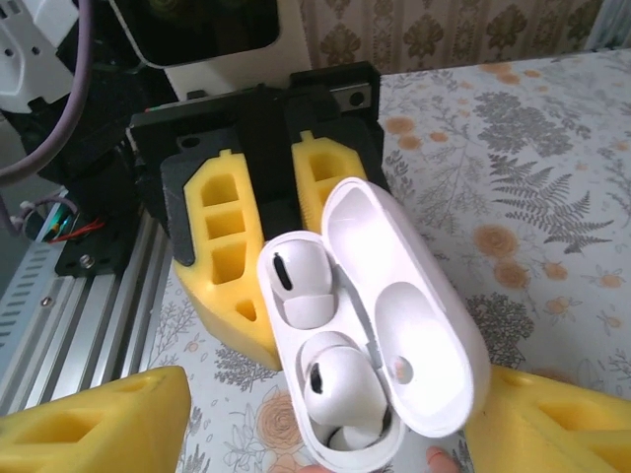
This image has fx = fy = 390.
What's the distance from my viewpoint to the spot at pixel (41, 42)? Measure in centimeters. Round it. 30 cm
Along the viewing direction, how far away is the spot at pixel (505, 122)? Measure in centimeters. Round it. 50 cm
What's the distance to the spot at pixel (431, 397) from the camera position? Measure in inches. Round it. 3 in
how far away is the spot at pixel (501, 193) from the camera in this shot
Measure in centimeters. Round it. 41 cm
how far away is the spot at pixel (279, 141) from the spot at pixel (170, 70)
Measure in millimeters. 45 mm
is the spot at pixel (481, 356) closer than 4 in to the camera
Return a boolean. true
